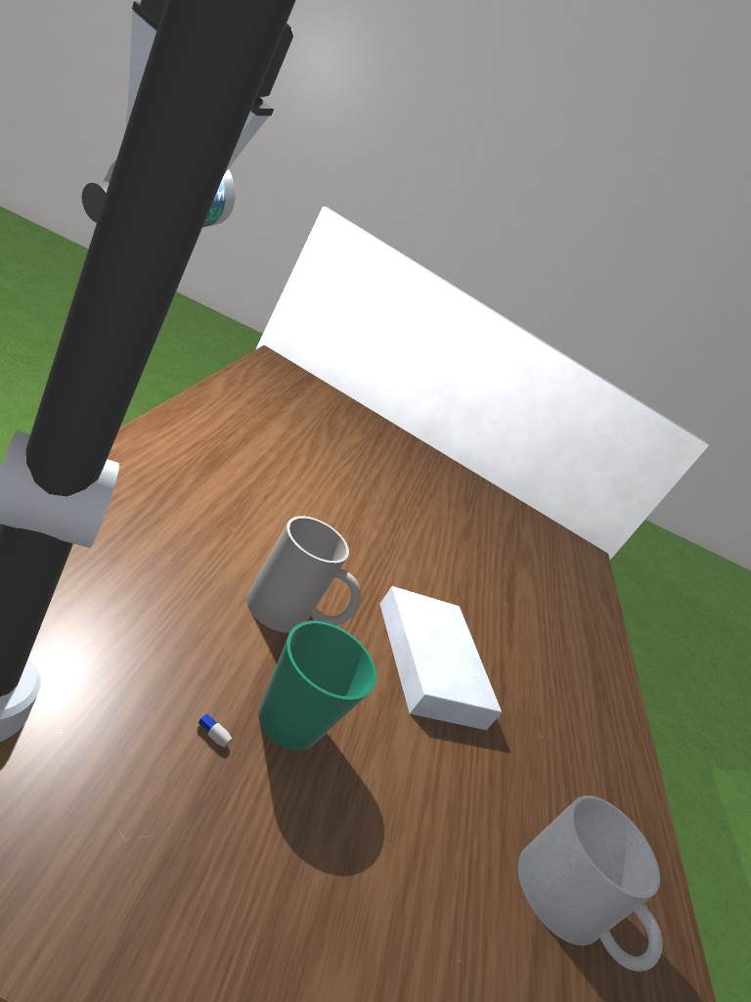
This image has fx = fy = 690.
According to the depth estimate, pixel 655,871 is 581 millimeters from the camera.
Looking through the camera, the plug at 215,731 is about 554 millimeters away.
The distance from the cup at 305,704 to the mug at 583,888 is 266 millimeters.
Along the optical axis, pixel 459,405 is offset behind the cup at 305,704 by 752 millimeters.
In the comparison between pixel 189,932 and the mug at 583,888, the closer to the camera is pixel 189,932.
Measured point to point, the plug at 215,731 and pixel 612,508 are 981 millimeters apart.
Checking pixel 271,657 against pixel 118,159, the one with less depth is pixel 118,159.
